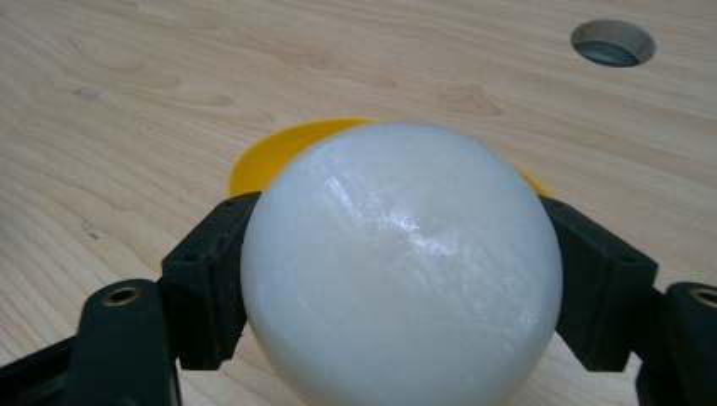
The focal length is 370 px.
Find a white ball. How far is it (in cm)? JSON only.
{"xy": [401, 269], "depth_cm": 6.8}
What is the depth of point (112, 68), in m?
0.28
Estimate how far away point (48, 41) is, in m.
0.31
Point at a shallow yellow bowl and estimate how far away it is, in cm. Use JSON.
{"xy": [273, 151], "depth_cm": 15.6}
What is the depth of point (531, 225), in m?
0.07
